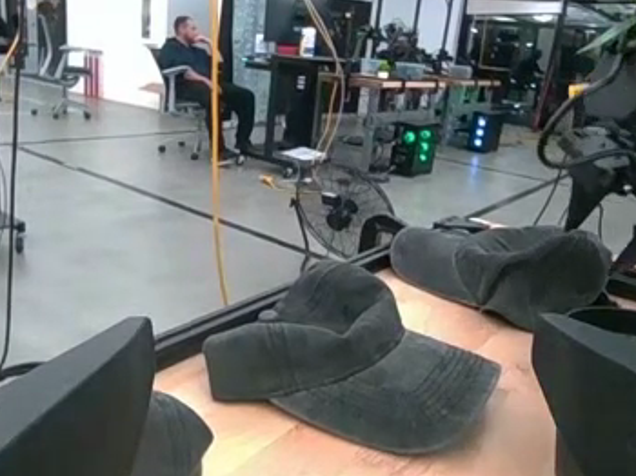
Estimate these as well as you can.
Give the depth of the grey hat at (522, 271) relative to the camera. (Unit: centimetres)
57.5 cm.

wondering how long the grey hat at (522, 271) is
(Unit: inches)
7.9 in.

